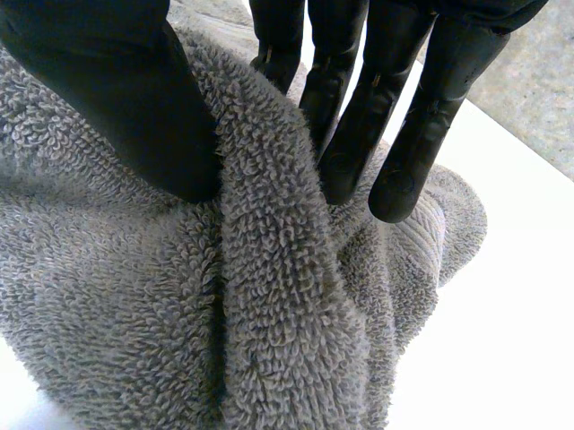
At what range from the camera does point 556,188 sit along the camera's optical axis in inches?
18.61

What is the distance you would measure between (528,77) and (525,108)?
0.049 m

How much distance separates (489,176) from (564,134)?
0.298 m

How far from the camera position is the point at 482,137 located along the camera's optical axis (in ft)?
1.587

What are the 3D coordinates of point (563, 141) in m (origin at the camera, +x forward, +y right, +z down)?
(0.558, 0.446, -0.112)

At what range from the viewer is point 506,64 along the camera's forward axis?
589 mm

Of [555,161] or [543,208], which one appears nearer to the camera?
[543,208]

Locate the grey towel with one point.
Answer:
(270,313)

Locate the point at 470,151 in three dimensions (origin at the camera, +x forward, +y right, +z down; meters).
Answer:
(0.412, 0.219, -0.071)

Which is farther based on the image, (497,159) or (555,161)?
(555,161)

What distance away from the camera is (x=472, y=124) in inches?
20.12

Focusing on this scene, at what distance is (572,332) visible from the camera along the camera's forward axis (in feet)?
0.781

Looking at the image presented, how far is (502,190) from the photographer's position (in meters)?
0.370

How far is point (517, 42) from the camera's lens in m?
0.572

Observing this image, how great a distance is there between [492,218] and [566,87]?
0.396 metres

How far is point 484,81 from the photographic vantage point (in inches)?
24.23

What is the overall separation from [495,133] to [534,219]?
0.797ft
